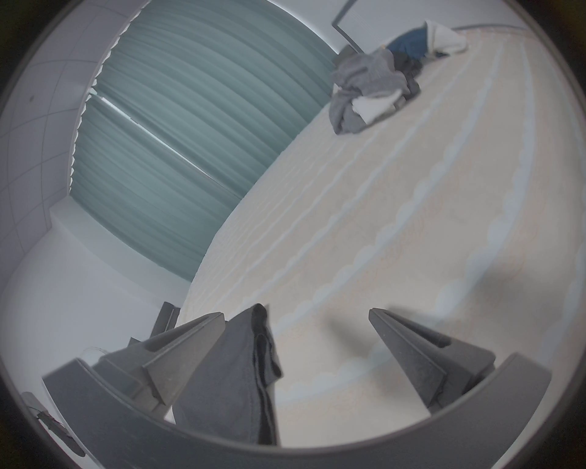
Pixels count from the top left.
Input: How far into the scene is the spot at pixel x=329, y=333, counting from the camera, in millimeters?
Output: The spot at pixel x=329, y=333 is at a depth of 120 millimeters.
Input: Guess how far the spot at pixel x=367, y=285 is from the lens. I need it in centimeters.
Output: The distance between the lens and the spot at pixel x=367, y=285 is 12.0 centimeters.
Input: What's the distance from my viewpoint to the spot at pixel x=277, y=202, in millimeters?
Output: Looking through the camera, the spot at pixel x=277, y=202 is about 422 millimeters away.
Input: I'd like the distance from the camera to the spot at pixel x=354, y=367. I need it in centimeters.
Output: The distance between the lens and the spot at pixel x=354, y=367 is 8.9 centimeters.
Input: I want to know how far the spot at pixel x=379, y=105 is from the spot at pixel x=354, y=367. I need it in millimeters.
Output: The real-world distance between the spot at pixel x=379, y=105 and the spot at pixel x=354, y=367 is approximately 377 millimeters.
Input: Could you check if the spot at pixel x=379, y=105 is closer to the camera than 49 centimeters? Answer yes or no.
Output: Yes.
